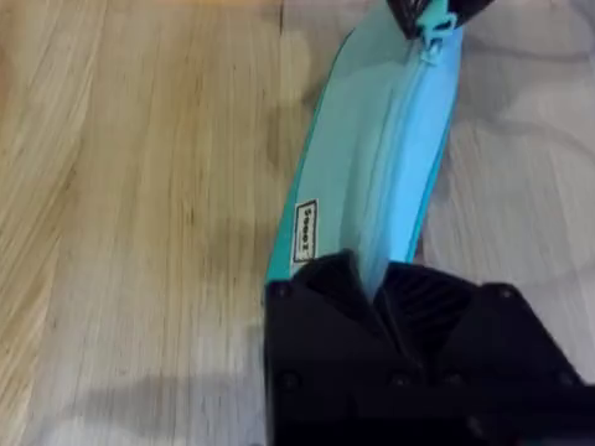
Input: How far is the point at (585,260) from me, looking through this camera?
A. 0.291 metres
B. 0.149 metres
C. 0.039 metres
D. 0.076 metres
Output: A
Input: What's the depth to the point at (342,403)?
A. 0.099 metres
B. 0.056 metres
Output: A
Input: Tell me the distance between the camera and the point at (543,79).
A. 0.340 metres
B. 0.500 metres
Output: A
Input: Please report the distance between the lens and the point at (269,188).
A. 0.296 metres
B. 0.154 metres
C. 0.569 metres
Output: A
